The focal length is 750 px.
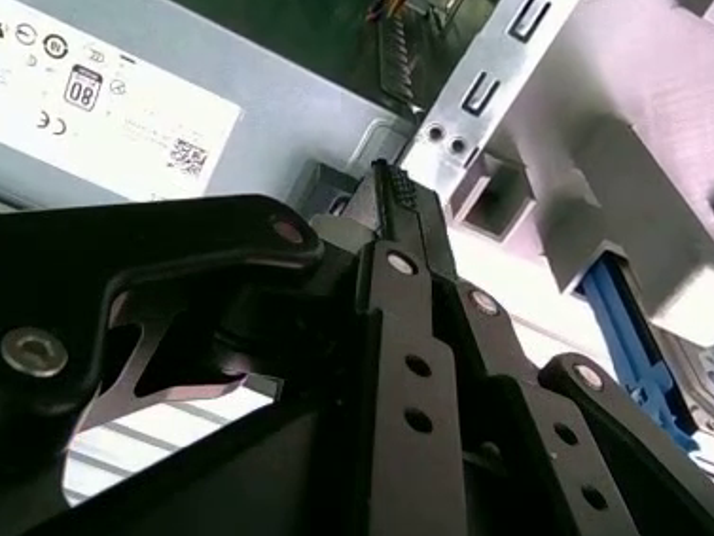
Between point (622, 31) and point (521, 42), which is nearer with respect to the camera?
point (521, 42)

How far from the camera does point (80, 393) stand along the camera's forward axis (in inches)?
2.84

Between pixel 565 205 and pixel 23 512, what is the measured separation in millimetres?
359

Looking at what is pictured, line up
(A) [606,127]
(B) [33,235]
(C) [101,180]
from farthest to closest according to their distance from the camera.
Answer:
1. (A) [606,127]
2. (C) [101,180]
3. (B) [33,235]

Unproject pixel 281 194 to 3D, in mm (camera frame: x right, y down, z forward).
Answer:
(-23, -22, 223)

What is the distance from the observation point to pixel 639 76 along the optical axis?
357mm

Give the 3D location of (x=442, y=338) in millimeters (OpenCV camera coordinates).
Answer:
(13, 11, 119)

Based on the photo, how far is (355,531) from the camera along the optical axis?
65mm

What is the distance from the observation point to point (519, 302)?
1.429 feet

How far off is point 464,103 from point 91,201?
115 millimetres

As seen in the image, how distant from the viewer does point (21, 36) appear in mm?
200

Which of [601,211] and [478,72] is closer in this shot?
[478,72]

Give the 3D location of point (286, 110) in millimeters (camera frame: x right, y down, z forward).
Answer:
(-20, -44, 210)

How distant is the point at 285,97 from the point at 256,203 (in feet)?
0.328

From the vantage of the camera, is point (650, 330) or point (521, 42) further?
point (650, 330)

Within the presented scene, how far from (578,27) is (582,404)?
27.9 cm

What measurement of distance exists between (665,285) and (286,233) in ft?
0.625

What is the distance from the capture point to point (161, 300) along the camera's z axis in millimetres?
96

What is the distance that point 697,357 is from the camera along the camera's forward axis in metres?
0.318

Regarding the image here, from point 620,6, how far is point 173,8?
22.8 centimetres

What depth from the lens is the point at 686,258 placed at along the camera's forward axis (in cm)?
25.8

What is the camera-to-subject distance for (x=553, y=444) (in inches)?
3.58

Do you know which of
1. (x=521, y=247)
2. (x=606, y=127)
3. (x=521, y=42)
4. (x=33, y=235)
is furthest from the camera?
(x=521, y=247)
